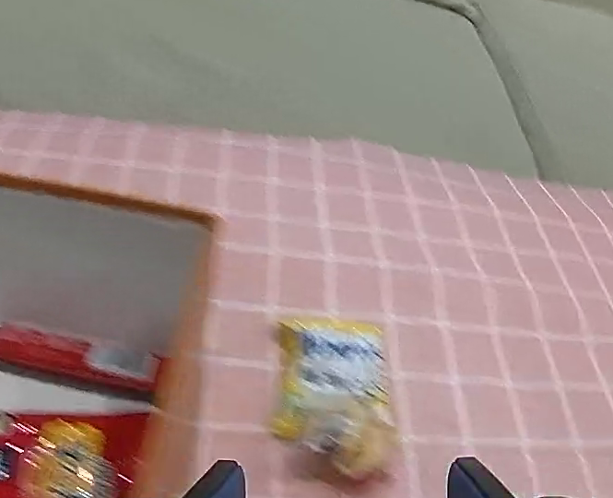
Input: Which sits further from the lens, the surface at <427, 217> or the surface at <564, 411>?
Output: The surface at <427, 217>
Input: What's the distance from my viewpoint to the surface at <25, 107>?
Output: Approx. 57.4 cm
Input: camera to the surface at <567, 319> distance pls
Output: Approx. 48.2 cm
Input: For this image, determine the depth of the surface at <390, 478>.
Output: Approx. 35.6 cm
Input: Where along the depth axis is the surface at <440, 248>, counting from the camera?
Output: Approx. 51.6 cm
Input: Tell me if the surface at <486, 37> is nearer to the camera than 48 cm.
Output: No
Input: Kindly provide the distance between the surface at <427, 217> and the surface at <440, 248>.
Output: Approx. 3.8 cm
